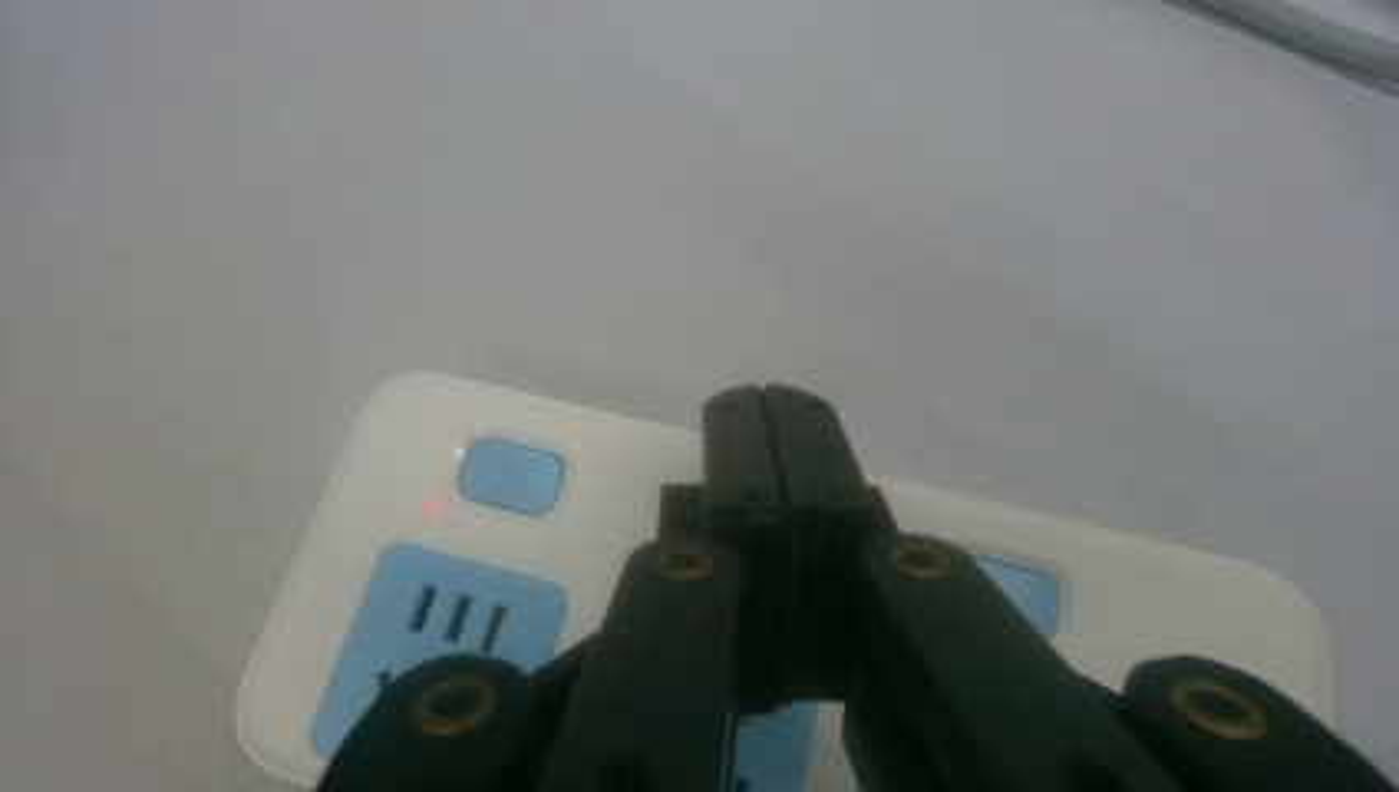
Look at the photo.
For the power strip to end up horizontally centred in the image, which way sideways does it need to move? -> right
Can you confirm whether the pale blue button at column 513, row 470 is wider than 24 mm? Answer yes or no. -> no
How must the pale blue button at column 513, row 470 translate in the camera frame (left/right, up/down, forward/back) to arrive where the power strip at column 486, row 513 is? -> 4 mm left, then 7 mm down, then 2 mm back
